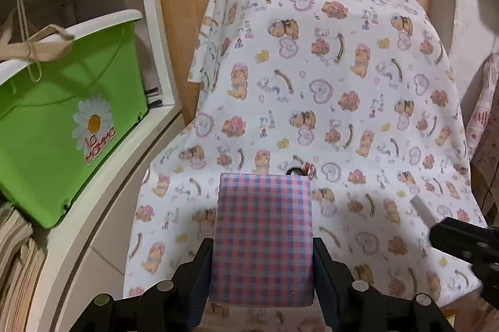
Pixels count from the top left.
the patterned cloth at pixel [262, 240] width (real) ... 4.8 centimeters
